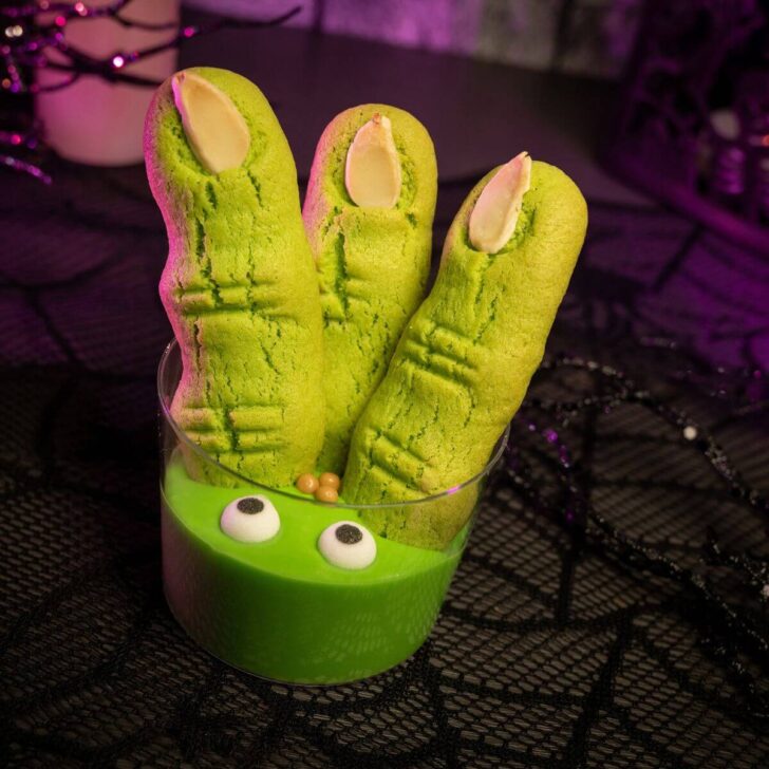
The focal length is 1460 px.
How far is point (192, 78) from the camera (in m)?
0.286
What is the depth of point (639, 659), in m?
0.360
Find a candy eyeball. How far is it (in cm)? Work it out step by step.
Position in the image: (348, 545)
Endpoints: (320, 537), (375, 554)
Size in pixels = √((375 - 320)² + (554 - 537)²) = 58 px
Actual size ≈ 1.2 cm
Depth = focal length × actual size / size in pixels = 1460 × 1.2 / 58 = 30.2 cm
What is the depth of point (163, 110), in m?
0.293
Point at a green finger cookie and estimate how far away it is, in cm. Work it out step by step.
Position in the image: (237, 277)
Endpoints: (205, 68), (268, 483)
Size in pixels = √((268 - 205)² + (483 - 68)²) = 420 px
Actual size ≈ 8.8 cm
Depth = focal length × actual size / size in pixels = 1460 × 8.8 / 420 = 30.6 cm
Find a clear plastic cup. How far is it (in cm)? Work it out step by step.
Position in the image: (291, 567)
Endpoints: (164, 517), (433, 621)
Size in pixels = √((433 - 164)² + (621 - 517)²) = 288 px
Actual size ≈ 6.4 cm
Depth = focal length × actual size / size in pixels = 1460 × 6.4 / 288 = 32.4 cm
